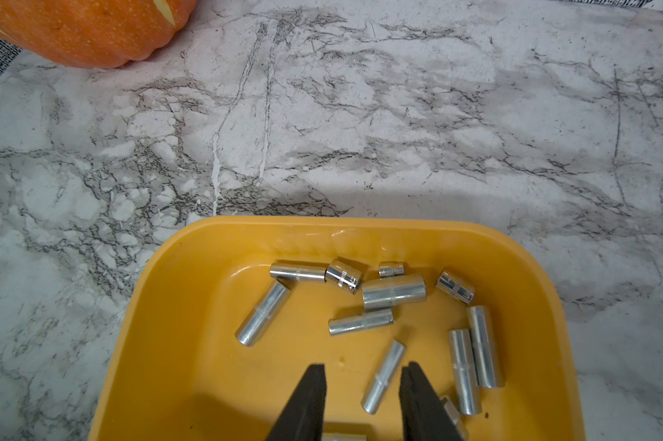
do i go right to grab the orange pumpkin?
no
The long chrome socket @ x=249, y=333: nearer than 56 mm to the end effector's fingertips?
no
Along the direction of approach, how far does the orange pumpkin lie ahead of the tips? Reply in plain English.
The orange pumpkin is 250 mm ahead.
How much up or down, in tool terms, separates the jaws' aim from the orange pumpkin? Reply in plain English.
That's 134 mm up, gripper frame.
